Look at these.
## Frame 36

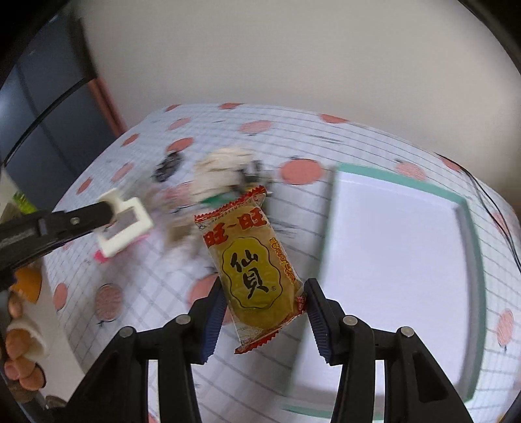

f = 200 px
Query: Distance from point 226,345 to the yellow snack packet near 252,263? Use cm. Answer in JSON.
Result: {"value_cm": 12.4}
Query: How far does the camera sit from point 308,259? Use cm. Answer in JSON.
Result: {"value_cm": 21.6}
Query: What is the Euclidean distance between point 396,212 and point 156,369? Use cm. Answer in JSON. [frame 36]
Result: {"value_cm": 35.7}
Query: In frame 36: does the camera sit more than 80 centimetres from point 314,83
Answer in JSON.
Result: {"value": false}
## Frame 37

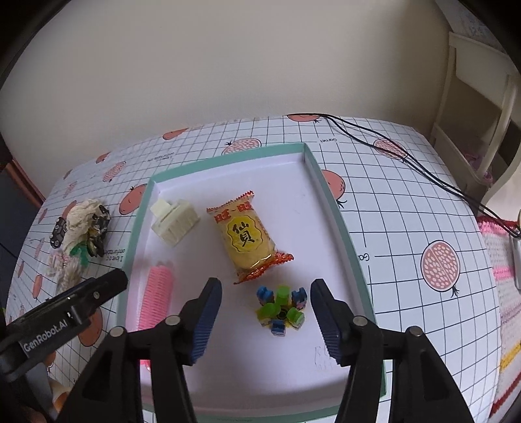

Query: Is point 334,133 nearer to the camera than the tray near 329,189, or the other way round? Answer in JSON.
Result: {"value": "tray near 329,189"}
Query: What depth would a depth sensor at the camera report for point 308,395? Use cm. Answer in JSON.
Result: {"value_cm": 11.9}
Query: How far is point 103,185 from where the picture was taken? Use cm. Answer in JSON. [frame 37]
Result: {"value_cm": 34.2}
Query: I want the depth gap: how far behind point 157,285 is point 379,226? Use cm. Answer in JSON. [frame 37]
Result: {"value_cm": 3.2}
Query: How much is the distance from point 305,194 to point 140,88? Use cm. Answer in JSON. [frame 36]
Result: {"value_cm": 108.8}
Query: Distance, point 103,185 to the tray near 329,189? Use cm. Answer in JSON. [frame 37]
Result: {"value_cm": 46.4}
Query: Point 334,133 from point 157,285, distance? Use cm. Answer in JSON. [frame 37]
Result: {"value_cm": 34.9}
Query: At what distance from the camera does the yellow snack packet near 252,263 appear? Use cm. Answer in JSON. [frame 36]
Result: {"value_cm": 10.7}
